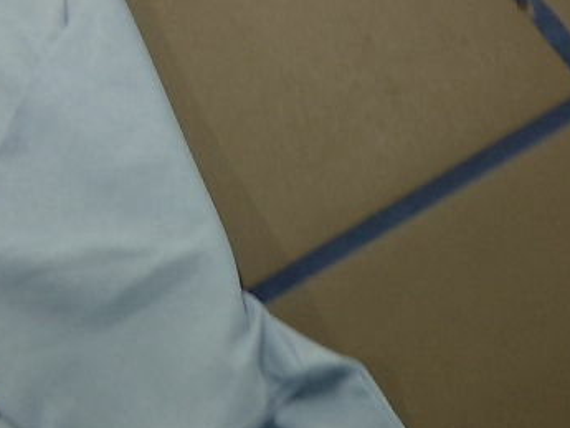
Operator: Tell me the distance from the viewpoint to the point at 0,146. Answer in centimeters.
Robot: 35.7 cm
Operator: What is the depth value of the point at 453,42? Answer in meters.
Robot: 0.339 m
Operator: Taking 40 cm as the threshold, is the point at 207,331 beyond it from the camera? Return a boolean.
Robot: false
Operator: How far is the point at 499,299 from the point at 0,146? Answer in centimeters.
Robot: 23.2 cm
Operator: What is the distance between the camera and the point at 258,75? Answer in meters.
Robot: 0.352 m
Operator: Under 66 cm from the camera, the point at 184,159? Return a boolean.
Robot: true
